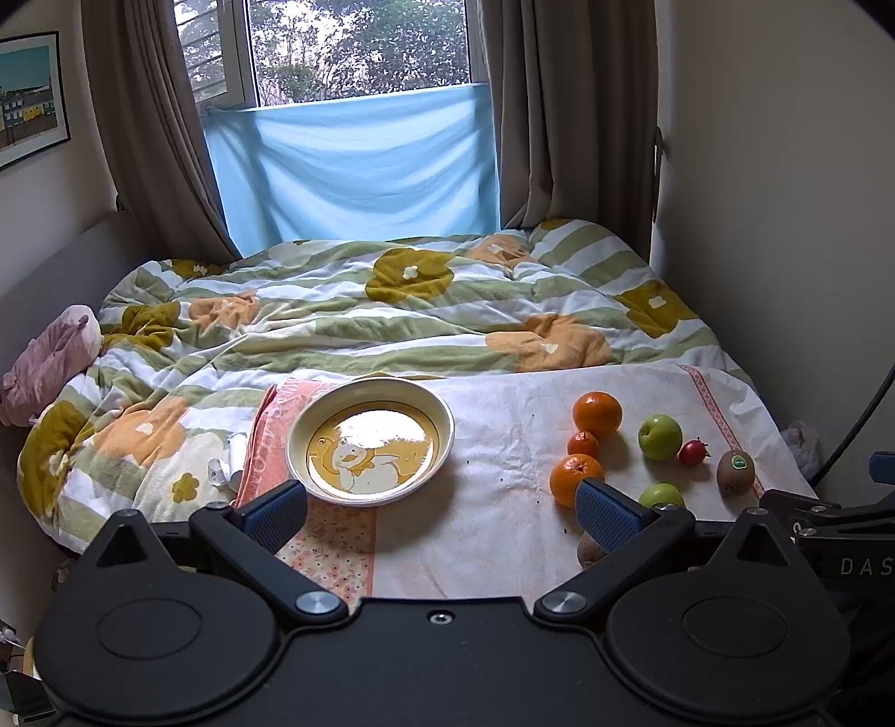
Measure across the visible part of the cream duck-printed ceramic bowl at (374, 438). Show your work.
Actual size ≈ 19.6 cm
Edges: (290, 471), (450, 413)
Apparent size = √((450 − 290)² + (471 − 413)²) = 170 px
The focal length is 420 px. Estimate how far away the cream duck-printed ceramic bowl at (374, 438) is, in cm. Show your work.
Depth = focal length × actual size ÷ apparent size = 420 × 19.6 ÷ 170 = 48.4 cm
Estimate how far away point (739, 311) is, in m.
0.985
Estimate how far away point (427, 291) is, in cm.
108.4
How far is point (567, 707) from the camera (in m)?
0.040
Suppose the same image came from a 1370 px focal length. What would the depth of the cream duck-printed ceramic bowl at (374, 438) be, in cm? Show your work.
Depth = focal length × actual size ÷ apparent size = 1370 × 19.6 ÷ 170 = 158.0 cm
